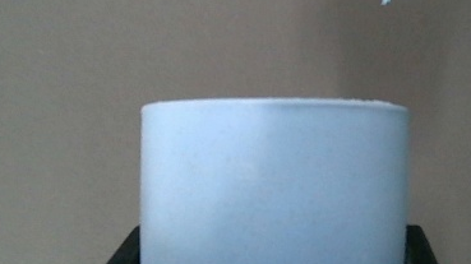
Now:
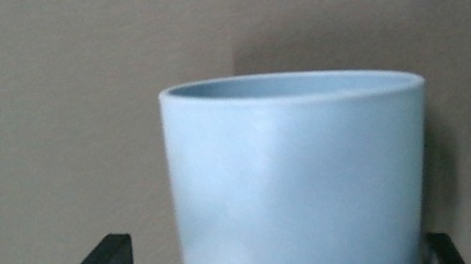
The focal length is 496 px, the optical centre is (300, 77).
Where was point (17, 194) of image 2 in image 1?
[130, 228]
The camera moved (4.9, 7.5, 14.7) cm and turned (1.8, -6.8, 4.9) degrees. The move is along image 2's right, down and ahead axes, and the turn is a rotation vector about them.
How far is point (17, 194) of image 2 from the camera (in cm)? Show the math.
Match in image 1: (130, 228)
Lens distortion: small
Corrected for the turn = (130, 228) rotated by (-1.8, 6.8, -4.9) degrees = (206, 251)
Parallax in x = 206 − 17 = 189 px
Pixels from centre = 206 − 300 = -94 px
Depth = (focal length × move right − pixels from centre × move ahead) ÷ parallax = (496 × 4.9 − (-94) × 14.7) ÷ 189 = (2430.4 − (-1381.8)) ÷ 189 = 3812.2 ÷ 189 = 20.2 cm
